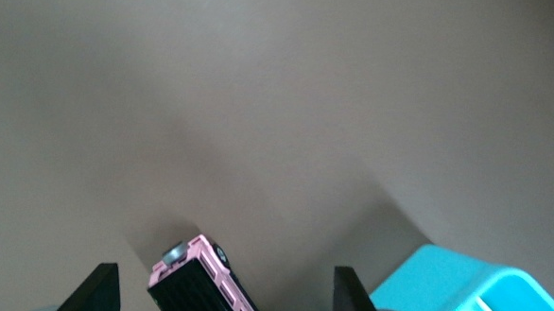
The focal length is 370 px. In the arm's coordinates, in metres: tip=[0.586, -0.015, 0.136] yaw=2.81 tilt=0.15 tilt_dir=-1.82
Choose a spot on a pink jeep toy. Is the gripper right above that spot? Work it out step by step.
Pink jeep toy: at (199, 295)
Spot straight below the gripper: (241, 218)
Offset right in the picture ≈ -0.029 m
Offset up in the picture ≈ -0.048 m
Picture right, in the arm's axes = (cos(yaw), sin(yaw)) = (cos(2.81), sin(2.81)) = (-0.946, 0.326)
Picture up, in the arm's axes = (-sin(yaw), cos(yaw)) = (-0.326, -0.946)
Move = offset right × picture right + offset up × picture up = -0.029 × (-0.946, 0.326) + (-0.048) × (-0.326, -0.946) = (0.043, 0.036) m
New position = tip + move = (0.586, -0.015) + (0.043, 0.036) = (0.629, 0.021) m
Distance to move = √(0.043² + 0.036²) = 0.056 m
Lined up (within 0.02 m)? 0.056 ≥ 0.02, so no
